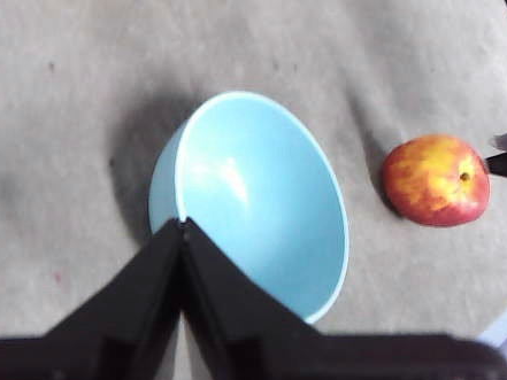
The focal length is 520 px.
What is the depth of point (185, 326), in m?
0.116
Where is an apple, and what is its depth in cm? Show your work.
Position in the image: (436, 175)
Opposite edges: (424, 135), (447, 225)
Size in the image = sqrt((447 - 424)^2 + (225 - 135)^2) = 93 px
Physical size: about 7.2 cm
Distance = focal length * physical size / size in the image = 520 * 7.2 / 93 = 40.3 cm
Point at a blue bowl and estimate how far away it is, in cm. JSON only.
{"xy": [244, 169], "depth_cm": 32.8}
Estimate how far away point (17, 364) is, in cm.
5.4
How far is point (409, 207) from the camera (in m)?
0.415
